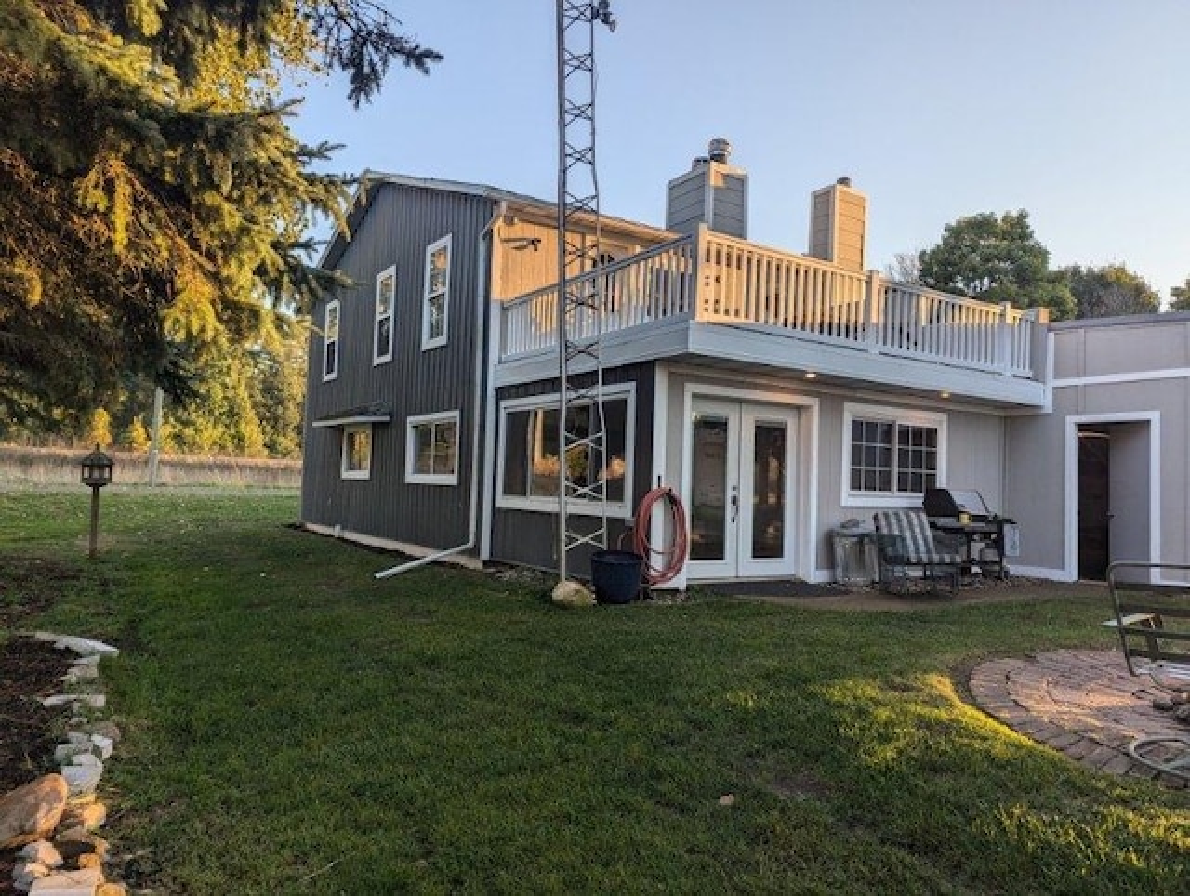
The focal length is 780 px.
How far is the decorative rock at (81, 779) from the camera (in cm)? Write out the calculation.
Edge pixels: (60, 772), (102, 772)
Real span: about 18.3 cm
Span in the image = 102 - 60 = 42 px
Distance = focal length * real span / span in the image = 780 * 18.3 / 42 = 339.9 cm
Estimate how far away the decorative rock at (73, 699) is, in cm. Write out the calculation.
Edge pixels: (40, 701), (106, 701)
Real span: about 38.0 cm
Span in the image = 106 - 40 = 66 px
Distance = focal length * real span / span in the image = 780 * 38.0 / 66 = 449.1 cm
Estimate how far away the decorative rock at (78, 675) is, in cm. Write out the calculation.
Edge pixels: (62, 677), (98, 672)
Real span: about 23.9 cm
Span in the image = sqrt((98 - 62)^2 + (677 - 672)^2) = 36 px
Distance = focal length * real span / span in the image = 780 * 23.9 / 36 = 517.8 cm
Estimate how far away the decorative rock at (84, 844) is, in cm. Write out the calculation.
Edge pixels: (54, 845), (107, 844)
Real span: about 19.5 cm
Span in the image = sqrt((107 - 54)^2 + (845 - 844)^2) = 53 px
Distance = focal length * real span / span in the image = 780 * 19.5 / 53 = 287.0 cm
